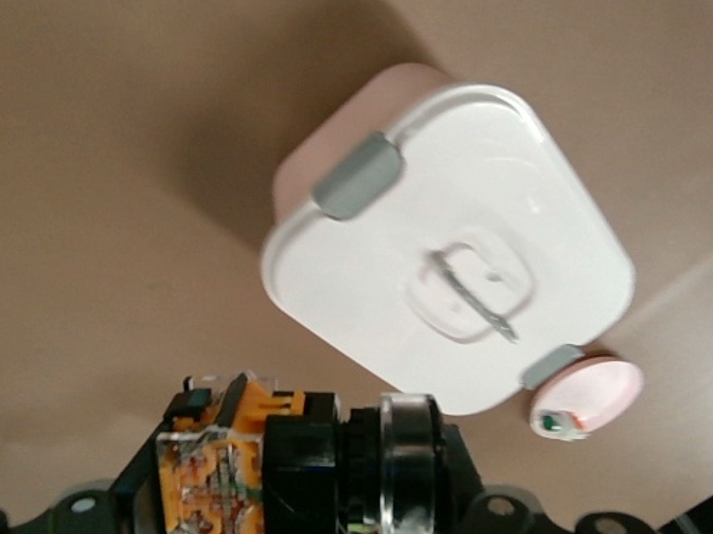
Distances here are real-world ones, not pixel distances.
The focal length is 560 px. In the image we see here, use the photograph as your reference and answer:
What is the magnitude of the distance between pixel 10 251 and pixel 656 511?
1.392m

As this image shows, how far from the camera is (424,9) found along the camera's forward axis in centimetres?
47.5

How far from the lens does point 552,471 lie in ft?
3.424

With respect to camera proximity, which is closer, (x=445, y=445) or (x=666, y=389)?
(x=445, y=445)

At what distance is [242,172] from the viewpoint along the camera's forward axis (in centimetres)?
52.6

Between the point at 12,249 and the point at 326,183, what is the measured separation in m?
0.332

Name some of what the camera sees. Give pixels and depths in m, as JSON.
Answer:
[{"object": "orange switch", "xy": [216, 477], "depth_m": 0.125}]

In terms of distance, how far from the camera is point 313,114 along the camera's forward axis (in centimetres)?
50.8

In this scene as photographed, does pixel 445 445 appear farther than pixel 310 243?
No

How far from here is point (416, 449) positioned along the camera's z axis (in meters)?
0.126

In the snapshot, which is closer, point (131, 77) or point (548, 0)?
point (131, 77)

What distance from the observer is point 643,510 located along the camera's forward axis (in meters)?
1.264

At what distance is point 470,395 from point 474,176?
0.256m

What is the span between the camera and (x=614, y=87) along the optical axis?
0.569 meters

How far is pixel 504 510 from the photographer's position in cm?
11.2

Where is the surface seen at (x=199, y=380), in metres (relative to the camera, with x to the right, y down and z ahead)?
(-0.040, 0.029, 0.143)

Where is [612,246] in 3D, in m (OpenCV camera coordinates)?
(0.224, -0.018, 0.491)

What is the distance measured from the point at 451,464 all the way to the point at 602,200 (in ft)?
1.988
